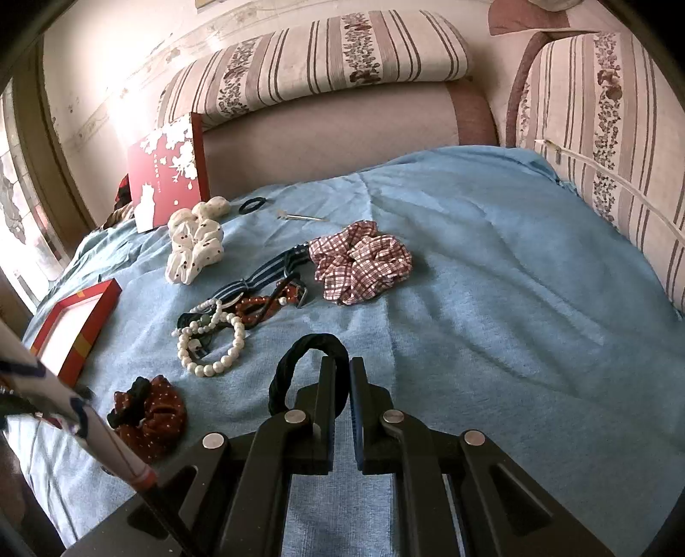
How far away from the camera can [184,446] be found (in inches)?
5.60

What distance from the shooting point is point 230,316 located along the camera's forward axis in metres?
0.226

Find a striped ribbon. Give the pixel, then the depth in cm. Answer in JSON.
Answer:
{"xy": [257, 276], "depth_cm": 26.5}

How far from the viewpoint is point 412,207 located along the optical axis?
30.2 centimetres

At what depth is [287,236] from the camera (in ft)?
1.042

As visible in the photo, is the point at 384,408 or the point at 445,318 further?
the point at 445,318

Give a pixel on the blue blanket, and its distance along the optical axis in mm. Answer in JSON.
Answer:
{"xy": [493, 300], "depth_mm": 175}

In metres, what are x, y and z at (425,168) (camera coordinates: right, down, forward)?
(0.152, -0.222, 0.401)

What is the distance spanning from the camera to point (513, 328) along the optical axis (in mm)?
156

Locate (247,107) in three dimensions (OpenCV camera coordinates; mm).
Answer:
(-186, -386, 415)

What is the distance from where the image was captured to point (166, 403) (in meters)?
0.150

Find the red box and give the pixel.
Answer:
[75,325]

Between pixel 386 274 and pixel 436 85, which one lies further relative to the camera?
pixel 436 85

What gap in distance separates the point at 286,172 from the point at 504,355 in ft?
1.715

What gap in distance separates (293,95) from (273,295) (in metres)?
0.424

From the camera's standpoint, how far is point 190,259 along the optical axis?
25.1cm

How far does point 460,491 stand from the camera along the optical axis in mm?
54

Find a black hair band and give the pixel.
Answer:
(299, 363)

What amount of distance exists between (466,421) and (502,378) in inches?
1.45

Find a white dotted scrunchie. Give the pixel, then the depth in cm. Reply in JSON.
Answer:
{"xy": [193, 249], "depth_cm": 25.8}

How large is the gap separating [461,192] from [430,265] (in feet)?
0.567

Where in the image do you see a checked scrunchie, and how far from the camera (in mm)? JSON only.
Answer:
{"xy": [360, 262], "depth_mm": 202}

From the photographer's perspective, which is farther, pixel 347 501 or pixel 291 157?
pixel 291 157
